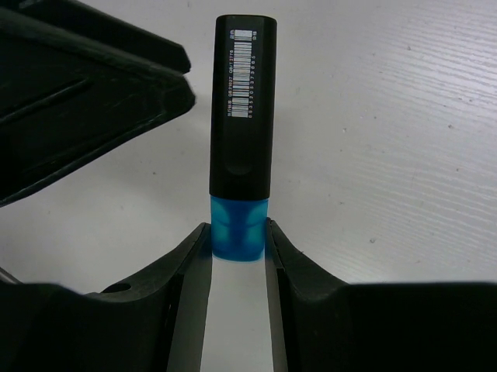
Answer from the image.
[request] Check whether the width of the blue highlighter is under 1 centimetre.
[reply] no
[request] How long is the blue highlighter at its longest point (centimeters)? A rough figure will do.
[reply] 10
